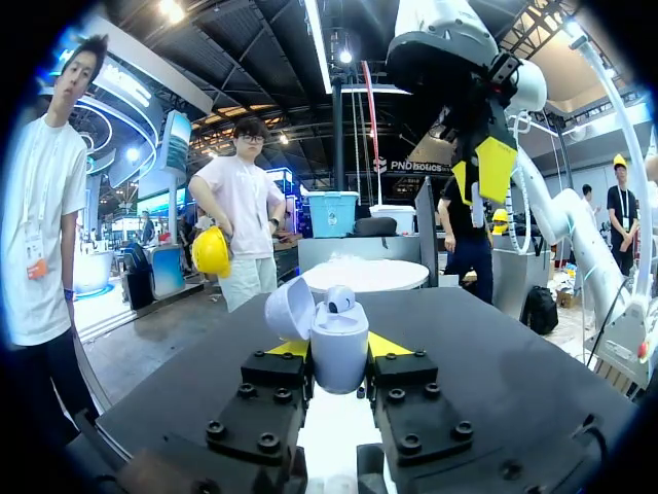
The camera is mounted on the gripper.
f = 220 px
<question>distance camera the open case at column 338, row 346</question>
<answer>7.9cm</answer>
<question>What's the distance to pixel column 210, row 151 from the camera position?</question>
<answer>466.3cm</answer>
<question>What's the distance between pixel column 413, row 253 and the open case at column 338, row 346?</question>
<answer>137.9cm</answer>
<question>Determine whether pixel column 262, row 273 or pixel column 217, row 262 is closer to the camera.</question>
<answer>pixel column 217, row 262</answer>
